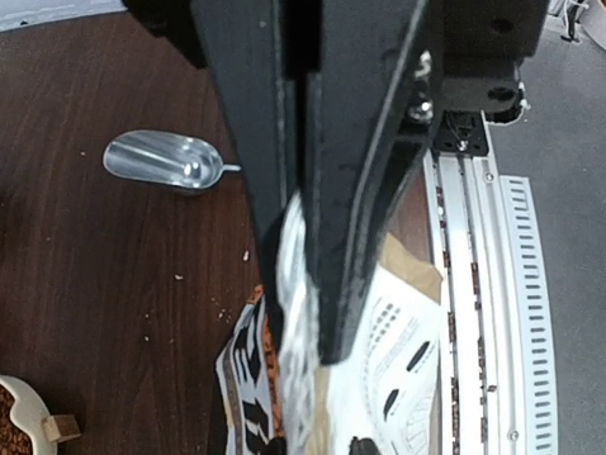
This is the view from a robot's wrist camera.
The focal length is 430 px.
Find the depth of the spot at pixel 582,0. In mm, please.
Close to 510 millimeters.

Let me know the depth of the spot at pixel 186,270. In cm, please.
40.1 centimeters.

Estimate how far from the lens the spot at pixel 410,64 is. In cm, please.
Estimated at 6.8 centimeters.

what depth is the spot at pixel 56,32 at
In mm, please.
Roughly 525 millimeters from the viewpoint.

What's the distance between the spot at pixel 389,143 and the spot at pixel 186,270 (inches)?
It comes to 14.0 inches.

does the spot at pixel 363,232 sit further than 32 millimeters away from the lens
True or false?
true

